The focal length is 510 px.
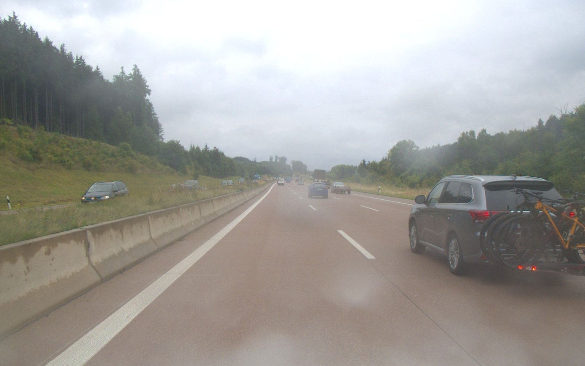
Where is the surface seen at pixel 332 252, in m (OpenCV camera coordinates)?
(0.88, 1.47, 11.20)

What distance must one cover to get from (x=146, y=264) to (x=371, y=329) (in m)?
5.51

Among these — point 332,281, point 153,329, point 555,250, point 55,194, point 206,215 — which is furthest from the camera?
point 55,194

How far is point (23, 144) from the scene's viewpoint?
228ft

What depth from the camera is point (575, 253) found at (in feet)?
18.4

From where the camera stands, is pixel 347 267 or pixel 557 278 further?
pixel 347 267

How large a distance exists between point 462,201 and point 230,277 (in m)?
4.28

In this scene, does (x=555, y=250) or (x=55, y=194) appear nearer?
(x=555, y=250)

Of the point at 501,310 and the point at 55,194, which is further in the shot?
the point at 55,194

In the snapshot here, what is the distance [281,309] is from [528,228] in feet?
10.6

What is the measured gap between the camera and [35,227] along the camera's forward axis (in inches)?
279

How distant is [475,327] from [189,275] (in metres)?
4.75

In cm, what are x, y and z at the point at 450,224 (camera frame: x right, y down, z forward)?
(280, 71, 898)

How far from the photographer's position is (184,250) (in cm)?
1129

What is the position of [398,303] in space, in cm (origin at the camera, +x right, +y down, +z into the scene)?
(139, 149, 660)

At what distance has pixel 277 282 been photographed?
25.7 ft

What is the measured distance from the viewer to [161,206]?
13.0 metres

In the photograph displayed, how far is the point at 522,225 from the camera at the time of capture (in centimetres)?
638

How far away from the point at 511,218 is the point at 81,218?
701cm

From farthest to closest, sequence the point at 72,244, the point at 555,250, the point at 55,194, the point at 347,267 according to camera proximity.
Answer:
the point at 55,194 > the point at 347,267 > the point at 72,244 > the point at 555,250

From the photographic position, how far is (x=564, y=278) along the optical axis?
5450 mm

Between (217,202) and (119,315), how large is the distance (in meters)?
16.5

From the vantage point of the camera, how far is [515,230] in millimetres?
6514
